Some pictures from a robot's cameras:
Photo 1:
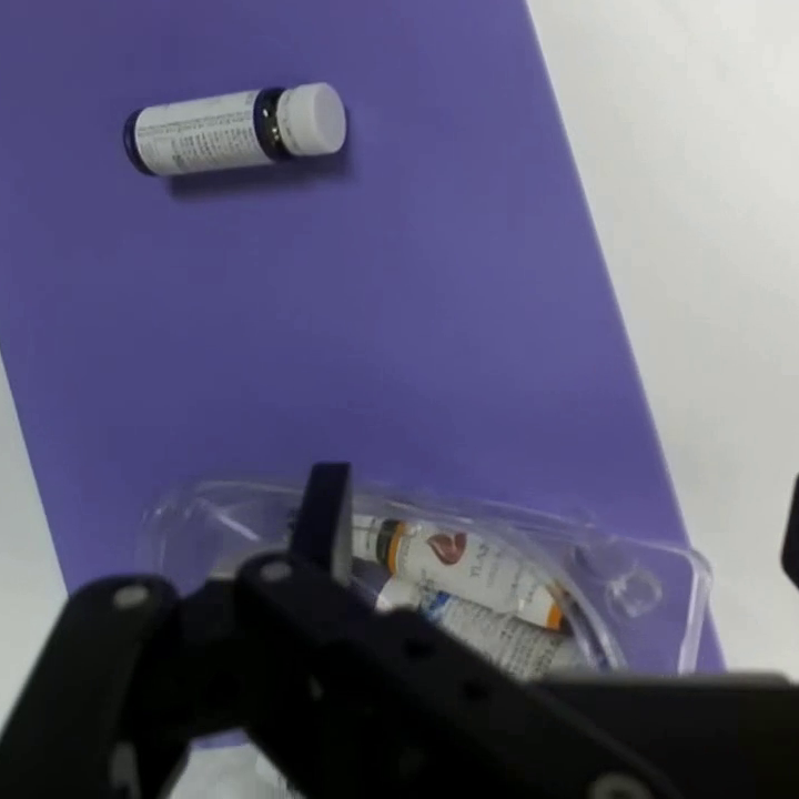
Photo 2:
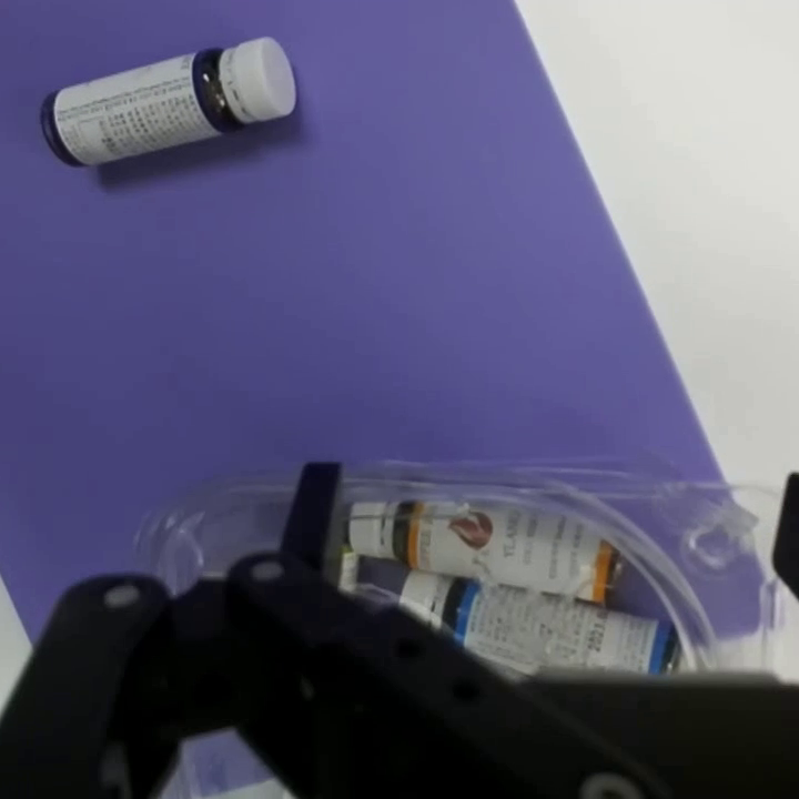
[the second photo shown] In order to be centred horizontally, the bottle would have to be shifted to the right.
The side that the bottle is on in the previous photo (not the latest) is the left.
